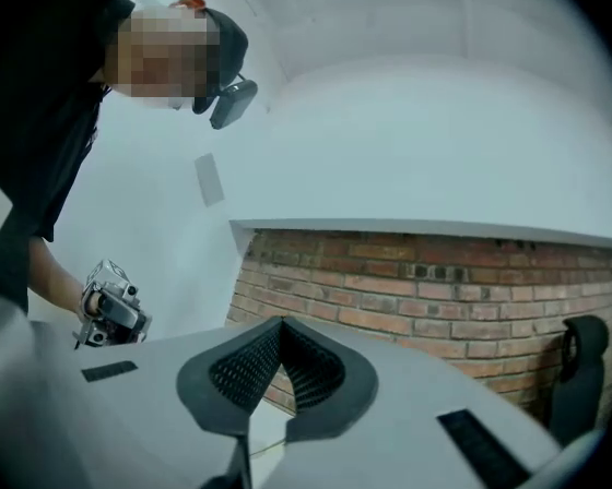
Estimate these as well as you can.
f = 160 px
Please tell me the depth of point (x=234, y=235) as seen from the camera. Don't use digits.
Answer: seventy-two centimetres
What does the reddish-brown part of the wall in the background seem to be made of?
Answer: It seems to be made of bricks.
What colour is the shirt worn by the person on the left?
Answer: The person's shirt is black.
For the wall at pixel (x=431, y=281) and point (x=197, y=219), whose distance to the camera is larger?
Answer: point (x=197, y=219)
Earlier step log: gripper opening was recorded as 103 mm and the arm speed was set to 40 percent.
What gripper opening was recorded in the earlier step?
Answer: The recorded gripper opening was 103 mm.
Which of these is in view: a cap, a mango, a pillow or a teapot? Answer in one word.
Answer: Cap
